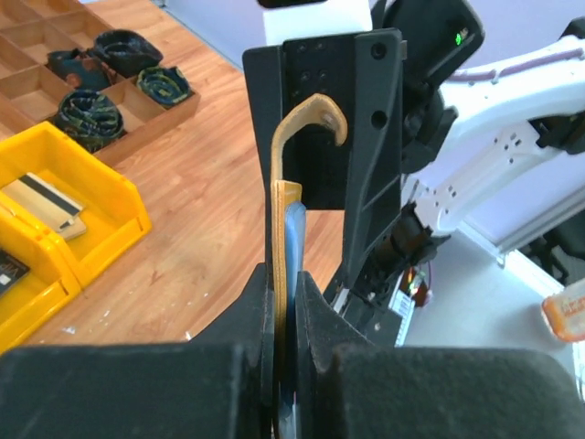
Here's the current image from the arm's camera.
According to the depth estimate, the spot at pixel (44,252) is 40.4 cm from the camera.
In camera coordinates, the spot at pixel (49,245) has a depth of 40.3 cm.
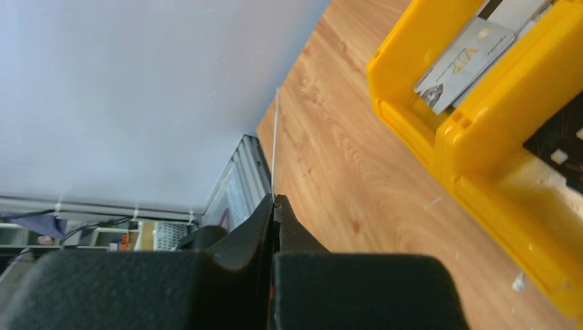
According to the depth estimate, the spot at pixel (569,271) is 17.7 cm from the camera.
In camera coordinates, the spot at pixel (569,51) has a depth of 17.9 cm.
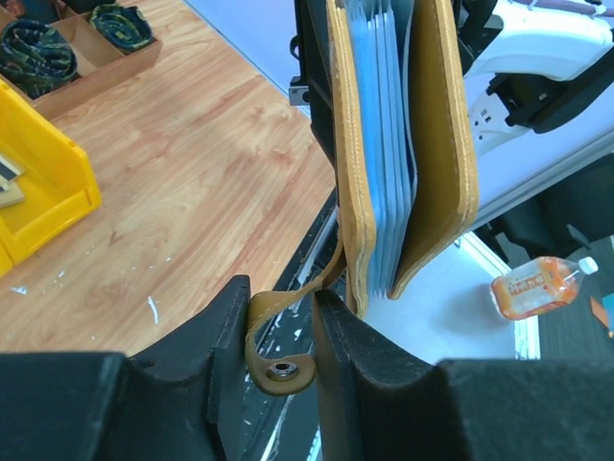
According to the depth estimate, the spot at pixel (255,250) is 61.6 cm from the camera.
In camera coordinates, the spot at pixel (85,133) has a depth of 53.8 cm.
